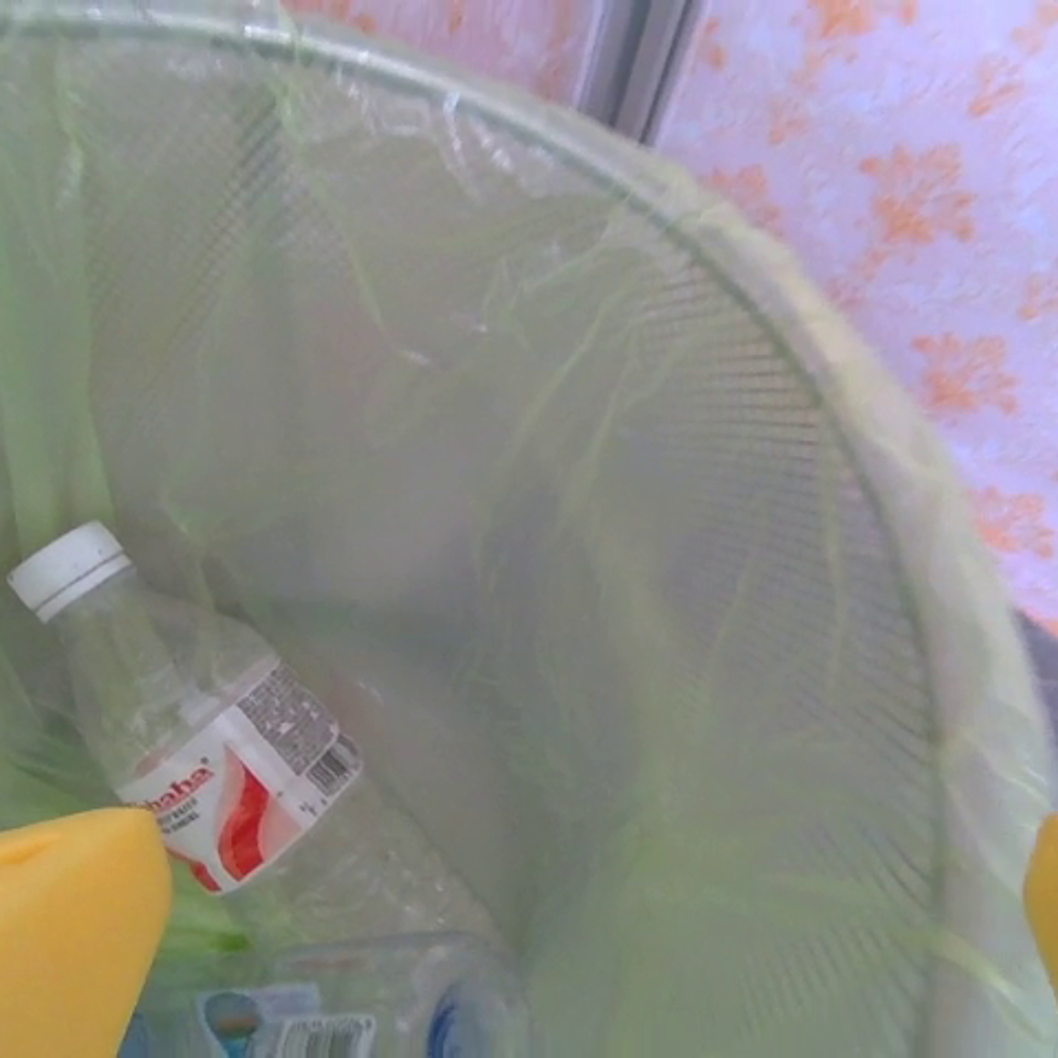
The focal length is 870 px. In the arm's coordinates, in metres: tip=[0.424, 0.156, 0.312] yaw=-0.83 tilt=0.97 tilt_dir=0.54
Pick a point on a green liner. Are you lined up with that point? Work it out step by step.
Green liner: at (552, 549)
Going straight down, the gripper lands at: (446, 933)
Error right in the picture ≈ 0.021 m
Error up in the picture ≈ 0.099 m
Picture right, in the arm's axes = (cos(yaw), sin(yaw)) = (cos(-0.83), sin(-0.83)) = (0.675, -0.738)
Picture up, in the arm's axes = (-sin(yaw), cos(yaw)) = (0.738, 0.675)
Move = error right × picture right + error up × picture up = 0.021 × (0.675, -0.738) + 0.099 × (0.738, 0.675) = (0.087, 0.051) m
Target = tip + move = (0.424, 0.156) + (0.087, 0.051) = (0.511, 0.207) m
Distance to move = √(0.087² + 0.051²) = 0.101 m
Lined up (within 0.02 m)? 0.101 ≥ 0.02, so no
